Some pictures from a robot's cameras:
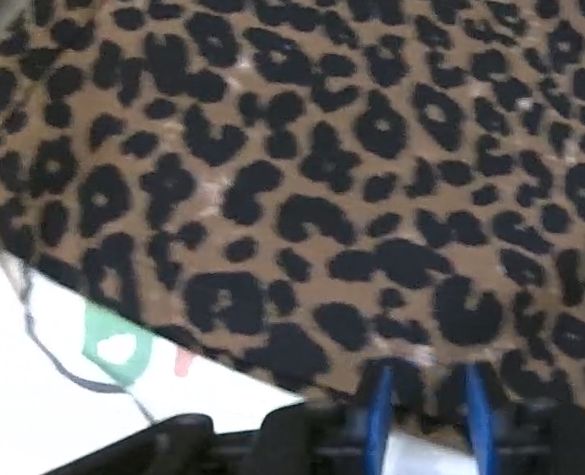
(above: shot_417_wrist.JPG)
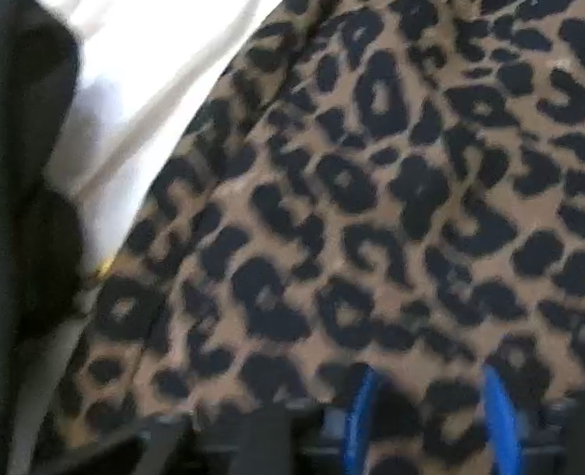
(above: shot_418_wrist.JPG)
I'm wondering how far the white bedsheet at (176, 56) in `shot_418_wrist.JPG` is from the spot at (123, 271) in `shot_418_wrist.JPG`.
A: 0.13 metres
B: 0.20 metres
A
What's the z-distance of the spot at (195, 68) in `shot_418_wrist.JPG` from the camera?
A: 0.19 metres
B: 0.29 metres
B
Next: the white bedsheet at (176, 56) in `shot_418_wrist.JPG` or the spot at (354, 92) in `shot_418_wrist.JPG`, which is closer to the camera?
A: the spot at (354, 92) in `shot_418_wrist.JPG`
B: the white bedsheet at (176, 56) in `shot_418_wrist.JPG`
A
